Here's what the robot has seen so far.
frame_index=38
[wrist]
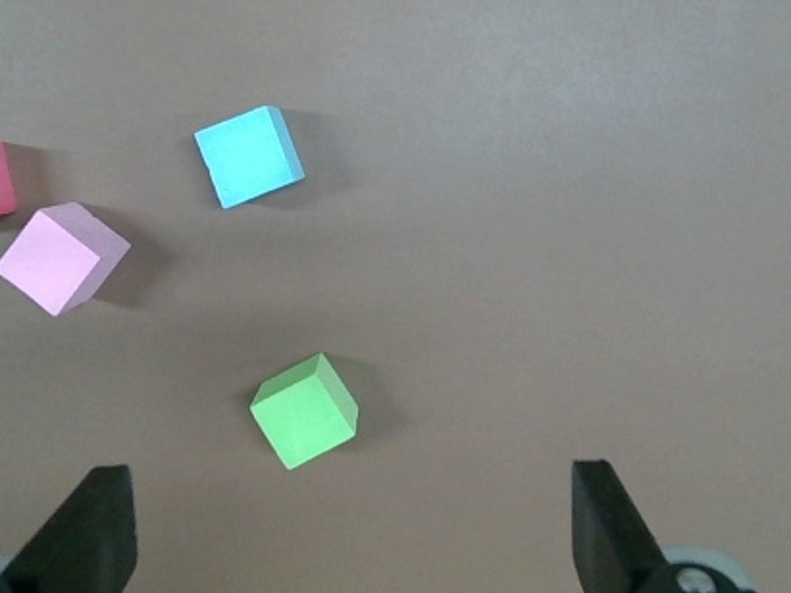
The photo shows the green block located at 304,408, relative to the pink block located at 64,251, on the right.
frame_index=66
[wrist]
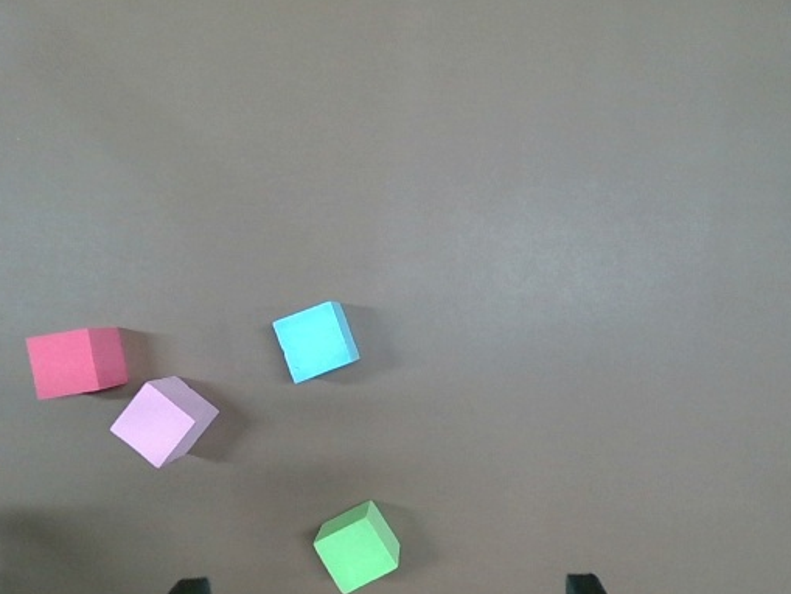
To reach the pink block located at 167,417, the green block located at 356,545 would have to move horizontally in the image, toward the left.
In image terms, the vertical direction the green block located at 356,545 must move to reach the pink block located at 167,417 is up.
